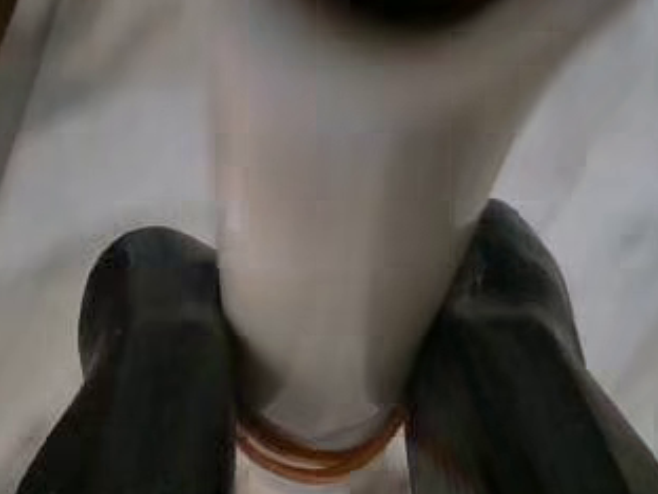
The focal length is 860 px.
Is the spot at pixel (237, 229) out past 11 centimetres from the camera?
Options: No | Yes

No

Is the spot at pixel (264, 260) out past 9.6 centimetres from the camera?
Options: Yes | No

No

Is the white handle at (357, 45) out past 5 centimetres from the camera?
Options: No | Yes

Yes

Is the spot at pixel (289, 36) out past 10 centimetres from the camera?
Options: No | Yes

No

Is the spot at pixel (357, 260) out past 3 centimetres from the camera?
Options: No | Yes

Yes

Is the spot at pixel (294, 469) out past 22 centimetres from the camera?
Options: No | Yes

No

How far off is the spot at pixel (486, 20) from whoever took this picture?
Options: 8.3 centimetres | 13.9 centimetres

8.3 centimetres

Measure the spot at pixel (264, 260) to the white handle at (357, 45), straight line.
Options: 7.7 centimetres | 5.1 centimetres | 3.3 centimetres | 2.2 centimetres

2.2 centimetres

